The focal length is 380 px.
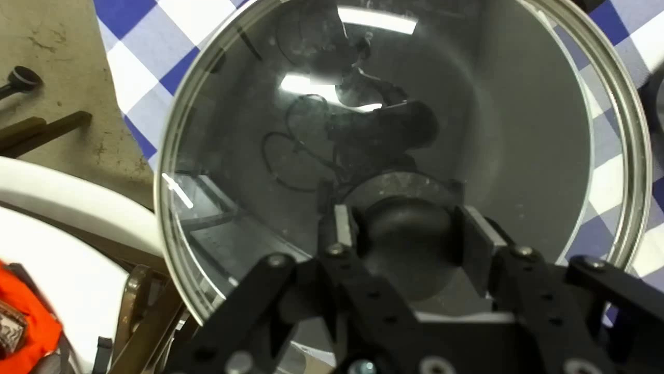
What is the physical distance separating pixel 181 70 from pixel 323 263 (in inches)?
9.93

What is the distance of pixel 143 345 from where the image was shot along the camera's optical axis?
1.812 feet

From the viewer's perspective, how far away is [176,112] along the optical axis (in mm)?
201

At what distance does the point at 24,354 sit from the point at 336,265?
2.406ft

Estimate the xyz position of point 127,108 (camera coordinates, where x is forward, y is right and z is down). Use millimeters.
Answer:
(325, -174, -67)

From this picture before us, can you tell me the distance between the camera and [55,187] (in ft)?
2.34

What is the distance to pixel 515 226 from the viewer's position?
0.673ft

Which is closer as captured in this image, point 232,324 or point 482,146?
point 232,324

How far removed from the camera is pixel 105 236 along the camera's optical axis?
2.396 ft

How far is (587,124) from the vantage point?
19.0 cm

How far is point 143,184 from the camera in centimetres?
115.1

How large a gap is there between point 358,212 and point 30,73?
1.28 metres

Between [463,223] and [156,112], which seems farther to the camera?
[156,112]

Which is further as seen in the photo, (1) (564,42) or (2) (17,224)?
(2) (17,224)

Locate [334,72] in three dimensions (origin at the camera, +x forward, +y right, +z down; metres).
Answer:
(0.197, 0.001, -0.059)

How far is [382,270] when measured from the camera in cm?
15.5

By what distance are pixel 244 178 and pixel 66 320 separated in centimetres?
57.4

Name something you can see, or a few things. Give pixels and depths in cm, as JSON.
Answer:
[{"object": "lid", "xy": [249, 135], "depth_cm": 21.0}]
